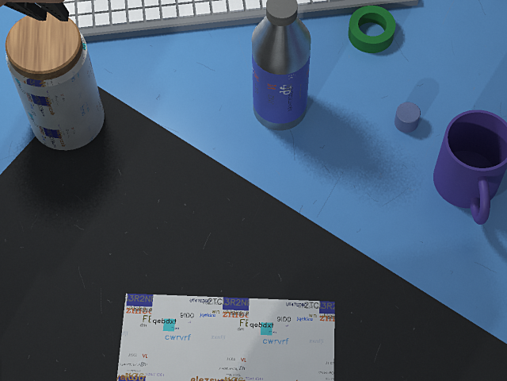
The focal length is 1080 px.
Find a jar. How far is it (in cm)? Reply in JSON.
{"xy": [55, 81], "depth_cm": 104.4}
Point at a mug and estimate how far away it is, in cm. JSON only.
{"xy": [475, 149], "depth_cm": 114.7}
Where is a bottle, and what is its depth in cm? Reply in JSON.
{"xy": [280, 67], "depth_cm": 106.1}
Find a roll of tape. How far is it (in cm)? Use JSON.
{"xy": [375, 17], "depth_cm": 122.5}
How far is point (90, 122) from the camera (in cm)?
113.6
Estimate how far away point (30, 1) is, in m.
0.78
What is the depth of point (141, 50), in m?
1.22
